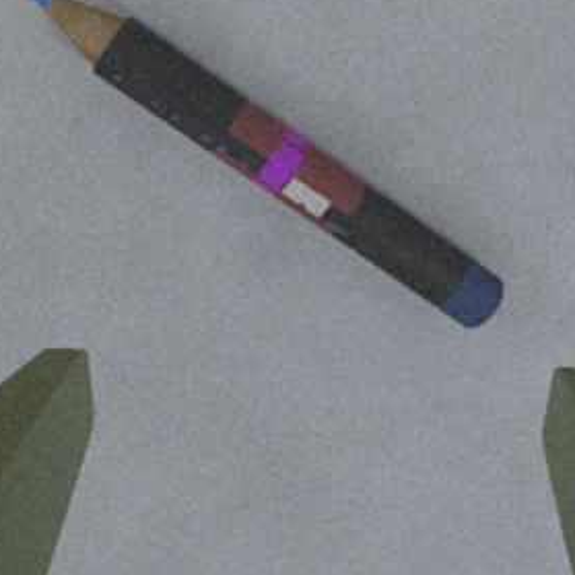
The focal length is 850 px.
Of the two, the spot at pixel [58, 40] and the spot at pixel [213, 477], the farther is the spot at pixel [213, 477].
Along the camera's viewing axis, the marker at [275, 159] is 20 centimetres out.
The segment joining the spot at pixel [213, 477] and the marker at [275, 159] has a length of 10 centimetres.
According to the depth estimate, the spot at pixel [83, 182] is 22 centimetres from the camera.
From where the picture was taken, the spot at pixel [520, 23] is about 21 centimetres away.
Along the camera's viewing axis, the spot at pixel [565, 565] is 27 centimetres out.
